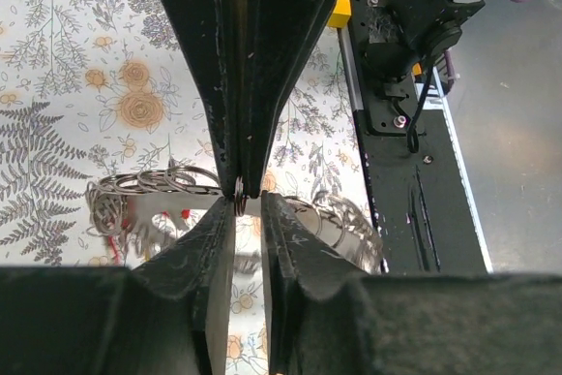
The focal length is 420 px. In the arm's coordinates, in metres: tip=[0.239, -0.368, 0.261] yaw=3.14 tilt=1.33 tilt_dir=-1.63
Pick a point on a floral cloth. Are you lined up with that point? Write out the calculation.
Floral cloth: pixel (23, 96)
Where the gripper would land if it went straight down: (251, 202)
Offset right in the picture ≈ -0.171 m
Offset up in the picture ≈ 0.170 m
Picture right, in the arm's axes = (cos(yaw), sin(yaw)) = (cos(3.14), sin(3.14)) = (-1.000, 0.002)
Picture up, in the arm's axes = (-sin(yaw), cos(yaw)) = (-0.002, -1.000)
Move = offset right · picture right + offset up · picture up = -0.171 · (-1.000, 0.002) + 0.170 · (-0.002, -1.000) = (0.171, -0.170) m
Target = tip + move = (0.239, -0.368) + (0.171, -0.170) = (0.410, -0.538) m
Length of the move = √(0.171² + (-0.170)²) = 0.241 m
Lined up (within 0.02 m)? 0.241 ≥ 0.02, so no
